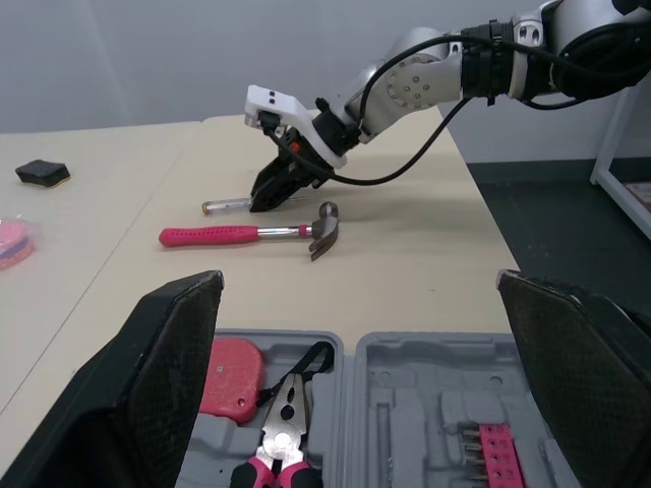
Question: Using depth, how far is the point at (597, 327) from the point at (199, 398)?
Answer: 76 mm

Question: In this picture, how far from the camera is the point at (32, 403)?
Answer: 282 mm

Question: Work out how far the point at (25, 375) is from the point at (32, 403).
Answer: 31 mm

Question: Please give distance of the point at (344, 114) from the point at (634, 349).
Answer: 345 mm

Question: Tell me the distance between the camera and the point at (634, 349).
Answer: 62 mm

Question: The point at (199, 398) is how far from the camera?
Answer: 83 mm

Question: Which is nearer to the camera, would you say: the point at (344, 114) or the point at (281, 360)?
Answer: the point at (281, 360)

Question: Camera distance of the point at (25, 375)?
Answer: 302 mm

